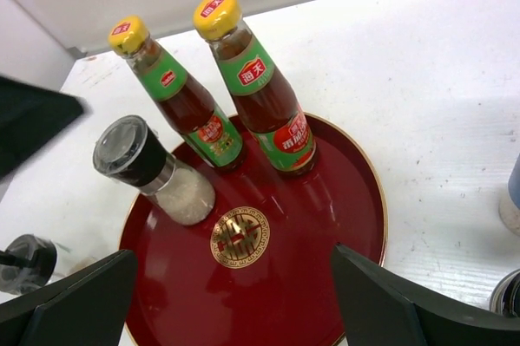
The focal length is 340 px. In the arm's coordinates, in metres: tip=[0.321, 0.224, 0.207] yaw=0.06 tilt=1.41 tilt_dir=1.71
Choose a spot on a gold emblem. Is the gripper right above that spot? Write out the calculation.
Gold emblem: at (239, 242)
Spot straight below the gripper: (331, 328)
Gap right in the image ≈ -0.085 m
Gap up in the image ≈ 0.096 m
Image right, in the arm's axes = (cos(yaw), sin(yaw)) = (cos(0.06), sin(0.06)) = (0.998, 0.060)
Image up, in the arm's axes = (-sin(yaw), cos(yaw)) = (-0.060, 0.998)
Move = gap right × image right + gap up × image up = -0.085 × (0.998, 0.060) + 0.096 × (-0.060, 0.998) = (-0.091, 0.091) m
Goal = tip + move = (0.321, 0.224) + (-0.091, 0.091) = (0.230, 0.315) m
Distance to move = √((-0.091)² + 0.091²) = 0.129 m
Lined up (within 0.02 m)? 0.129 ≥ 0.02, so no
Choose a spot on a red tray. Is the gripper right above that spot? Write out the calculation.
Red tray: at (239, 327)
Spot straight below the gripper: (331, 328)
Gap right in the image ≈ -0.088 m
Gap up in the image ≈ 0.009 m
Image right, in the arm's axes = (cos(yaw), sin(yaw)) = (cos(0.06), sin(0.06)) = (0.998, 0.060)
Image up, in the arm's axes = (-sin(yaw), cos(yaw)) = (-0.060, 0.998)
Move = gap right × image right + gap up × image up = -0.088 × (0.998, 0.060) + 0.009 × (-0.060, 0.998) = (-0.088, 0.004) m
Goal = tip + move = (0.321, 0.224) + (-0.088, 0.004) = (0.233, 0.228) m
Distance to move = √((-0.088)² + 0.004²) = 0.088 m
Lined up (within 0.02 m)? 0.088 ≥ 0.02, so no
